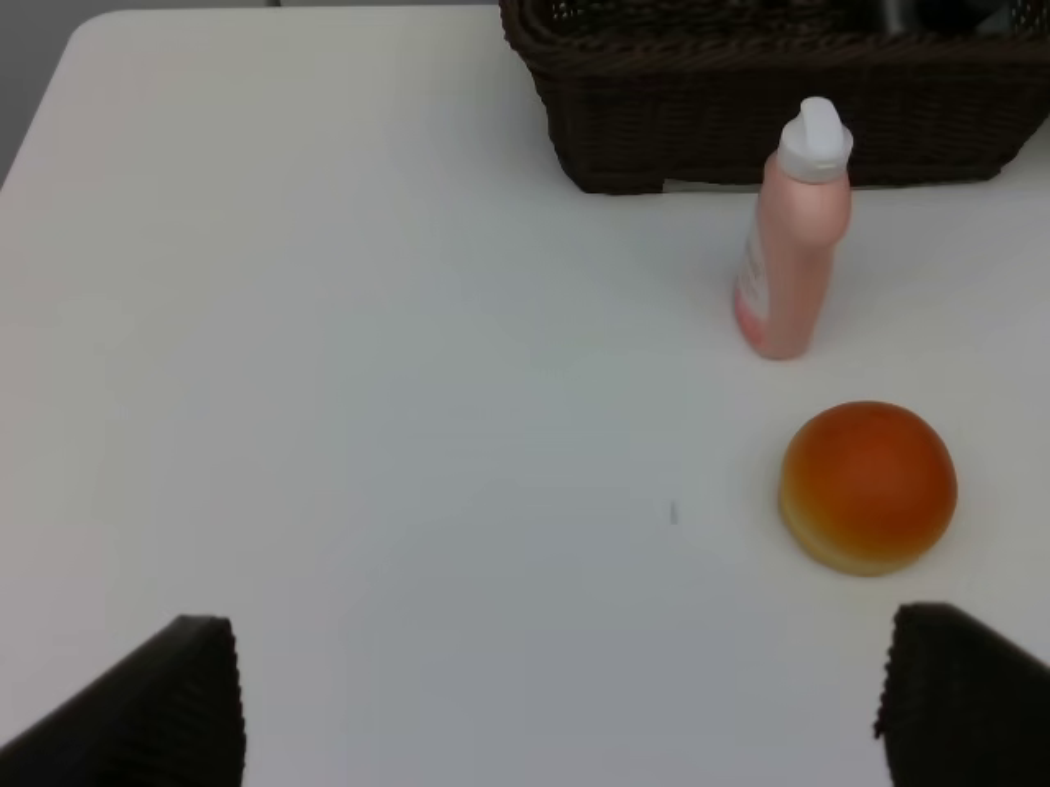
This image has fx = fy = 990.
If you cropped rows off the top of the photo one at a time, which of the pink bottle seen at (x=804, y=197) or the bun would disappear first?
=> The pink bottle.
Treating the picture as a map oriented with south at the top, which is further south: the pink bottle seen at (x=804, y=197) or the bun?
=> The pink bottle.
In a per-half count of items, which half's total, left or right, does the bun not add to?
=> Left.
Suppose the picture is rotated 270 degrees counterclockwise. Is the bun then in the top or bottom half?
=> Bottom.
